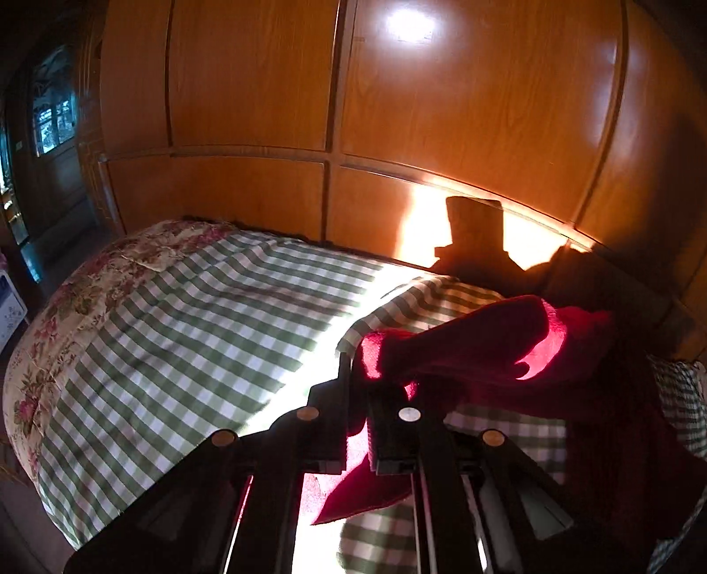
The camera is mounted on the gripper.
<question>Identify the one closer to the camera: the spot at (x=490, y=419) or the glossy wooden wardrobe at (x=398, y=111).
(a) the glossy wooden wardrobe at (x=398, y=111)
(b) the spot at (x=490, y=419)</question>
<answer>b</answer>
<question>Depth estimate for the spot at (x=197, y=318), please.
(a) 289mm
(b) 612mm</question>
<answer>a</answer>
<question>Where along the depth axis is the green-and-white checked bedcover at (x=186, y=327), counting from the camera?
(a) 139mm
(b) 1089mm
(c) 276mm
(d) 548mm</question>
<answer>c</answer>
